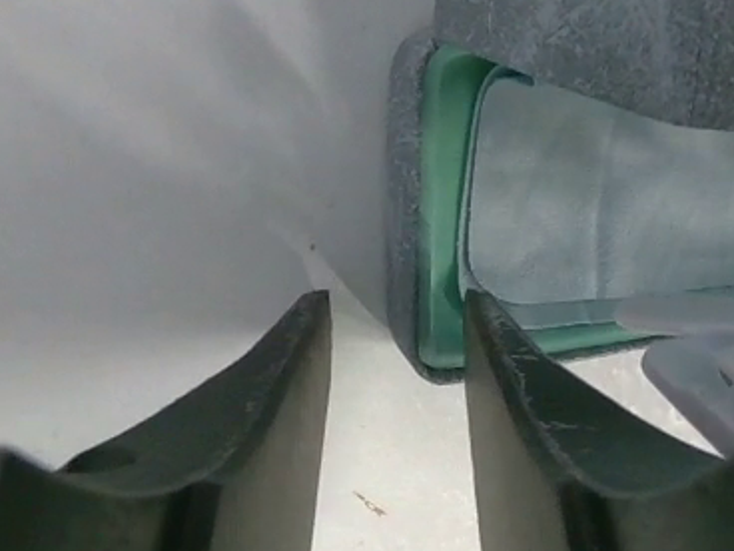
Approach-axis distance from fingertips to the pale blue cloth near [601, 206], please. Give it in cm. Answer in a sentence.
Counting only the direction the gripper points, the pale blue cloth near [601, 206] is ahead of the jaw tips by 2.8 cm.
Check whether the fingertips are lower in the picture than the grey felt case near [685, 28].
Yes.
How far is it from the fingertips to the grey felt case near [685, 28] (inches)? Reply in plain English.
Straight-line range from the fingertips to the grey felt case near [685, 28]: 3.4 in.
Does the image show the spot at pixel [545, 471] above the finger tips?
No.
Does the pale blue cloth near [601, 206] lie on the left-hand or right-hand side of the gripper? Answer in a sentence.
Aligning the TCP with the pale blue cloth near [601, 206] requires a shift to the right.
